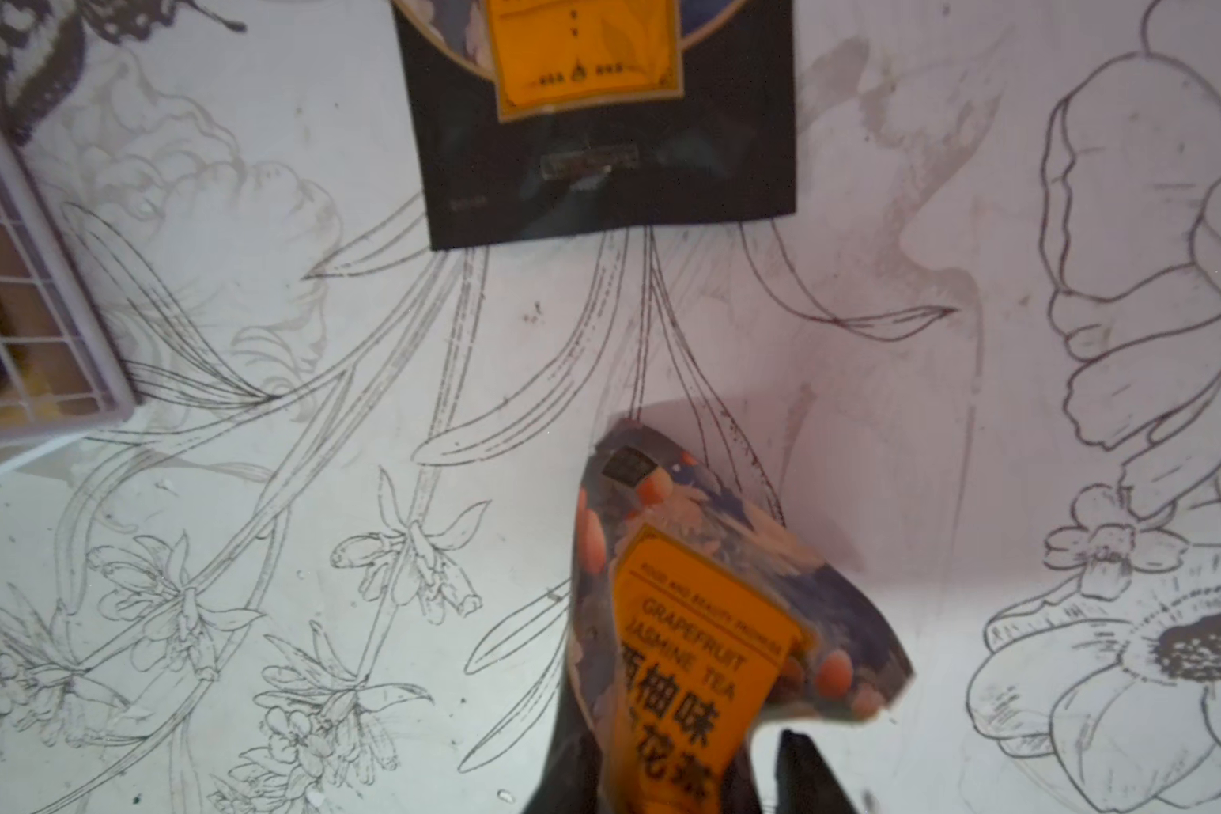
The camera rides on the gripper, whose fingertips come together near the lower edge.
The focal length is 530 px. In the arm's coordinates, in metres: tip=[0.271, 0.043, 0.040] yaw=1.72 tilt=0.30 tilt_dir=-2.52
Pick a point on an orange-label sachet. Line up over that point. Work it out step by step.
Orange-label sachet: pixel (575, 51)
Spot straight below the gripper: (689, 769)
Error right in the picture ≈ -0.026 m
Error up in the picture ≈ 0.119 m
Picture right, in the arm's axes = (cos(yaw), sin(yaw)) = (cos(1.72), sin(1.72)) = (-0.149, 0.989)
Picture up, in the arm's axes = (-sin(yaw), cos(yaw)) = (-0.989, -0.149)
Move = error right × picture right + error up × picture up = -0.026 × (-0.149, 0.989) + 0.119 × (-0.989, -0.149) = (-0.114, -0.043) m
New position = tip + move = (0.271, 0.043) + (-0.114, -0.043) = (0.157, 0.000) m
Length of the move = √((-0.114)² + (-0.043)²) = 0.122 m
Lined up before the move (within 0.02 m)? 0.122 ≥ 0.02, so no
